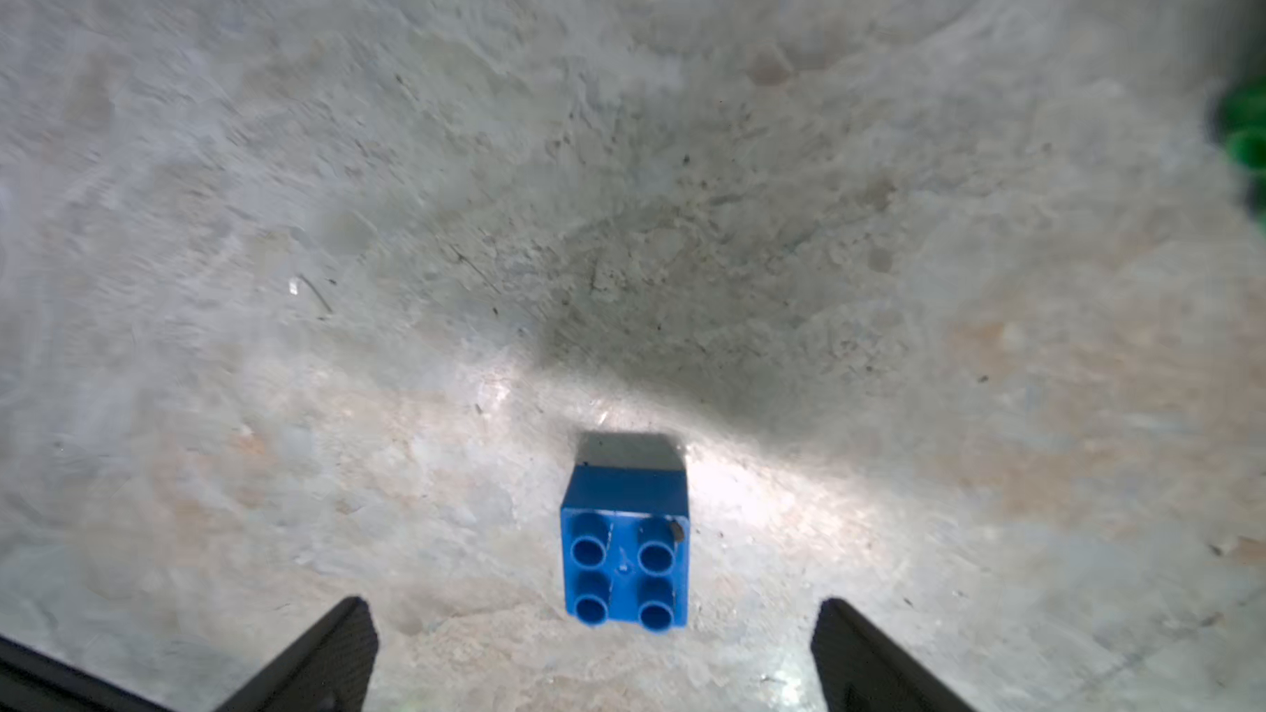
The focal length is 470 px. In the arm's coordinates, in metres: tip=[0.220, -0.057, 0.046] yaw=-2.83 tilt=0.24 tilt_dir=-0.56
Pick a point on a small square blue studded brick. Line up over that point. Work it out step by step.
Small square blue studded brick: pixel (626, 558)
Going straight down, the gripper lands at: (603, 552)
Gap right in the image ~ 0.005 m
Gap up in the image ~ -0.004 m
Image right, in the arm's axes = (cos(yaw), sin(yaw)) = (cos(-2.83), sin(-2.83)) = (-0.952, -0.307)
Image up, in the arm's axes = (-sin(yaw), cos(yaw)) = (0.307, -0.952)
Move = gap right * image right + gap up * image up = 0.005 * (-0.952, -0.307) + (-0.004) * (0.307, -0.952) = (-0.006, 0.002) m
Goal = tip + move = (0.220, -0.057) + (-0.006, 0.002) = (0.214, -0.055) m
Length of the move = sqrt((-0.006)**2 + 0.002**2) = 0.006 m
Lined up already (within 0.02 m)? 0.006 < 0.02, so yes
